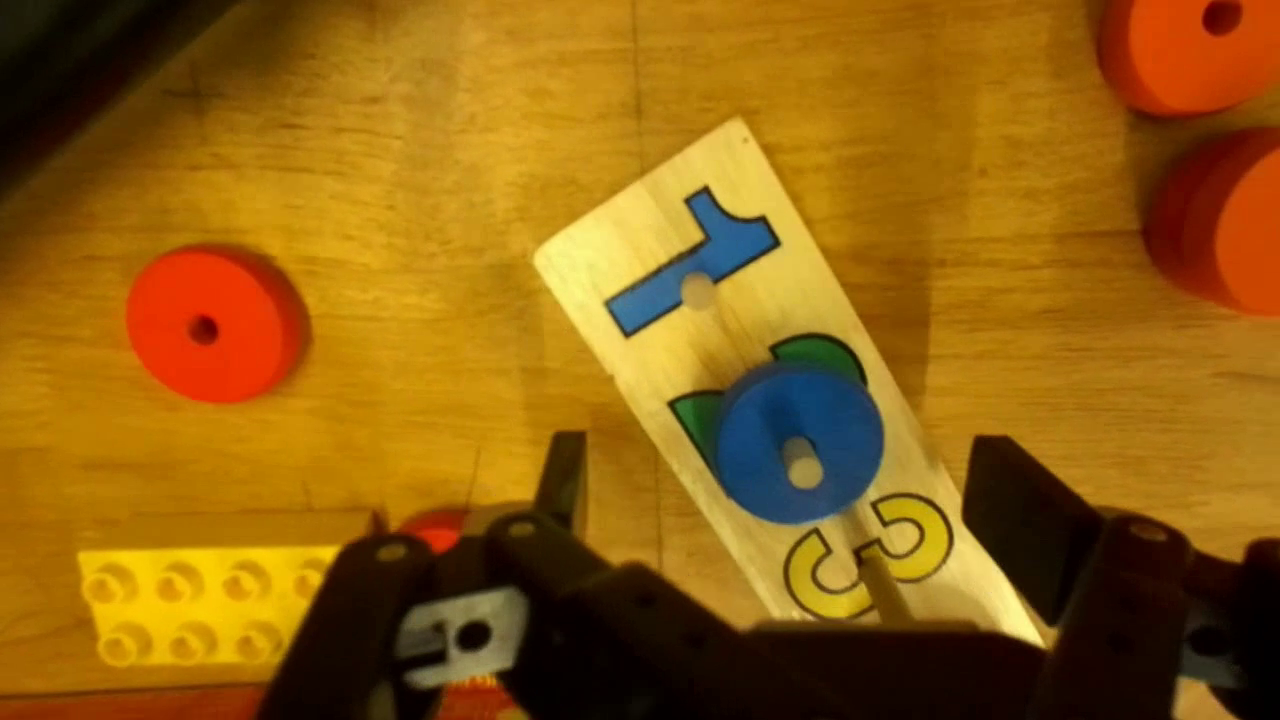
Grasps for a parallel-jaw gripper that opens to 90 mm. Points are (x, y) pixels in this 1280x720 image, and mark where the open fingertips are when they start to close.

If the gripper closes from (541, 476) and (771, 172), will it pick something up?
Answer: No

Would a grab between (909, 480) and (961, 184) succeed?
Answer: No

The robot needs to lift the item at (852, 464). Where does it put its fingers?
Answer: [[677, 498], [904, 361]]

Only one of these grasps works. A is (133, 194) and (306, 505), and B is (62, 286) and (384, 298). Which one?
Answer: B

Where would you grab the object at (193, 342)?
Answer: [[163, 198], [285, 431]]

